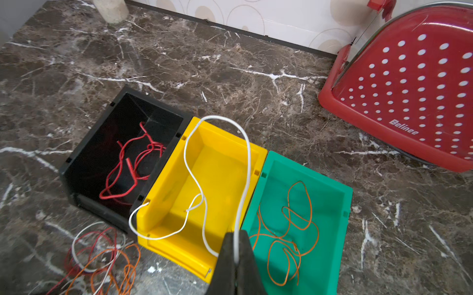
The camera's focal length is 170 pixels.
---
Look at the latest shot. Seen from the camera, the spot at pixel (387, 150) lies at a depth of 0.325 metres.
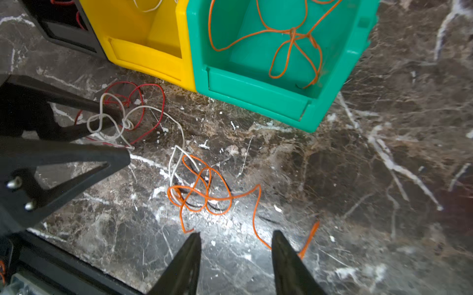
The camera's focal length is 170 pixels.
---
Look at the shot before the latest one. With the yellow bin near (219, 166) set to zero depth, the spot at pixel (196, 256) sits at -0.078 metres.
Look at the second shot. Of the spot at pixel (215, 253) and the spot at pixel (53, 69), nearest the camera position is the spot at pixel (215, 253).
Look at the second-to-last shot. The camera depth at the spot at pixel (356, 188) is 0.299 metres.
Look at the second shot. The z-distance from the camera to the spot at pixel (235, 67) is 0.190 metres.
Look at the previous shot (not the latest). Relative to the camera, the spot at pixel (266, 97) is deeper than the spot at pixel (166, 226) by 0.090 metres.
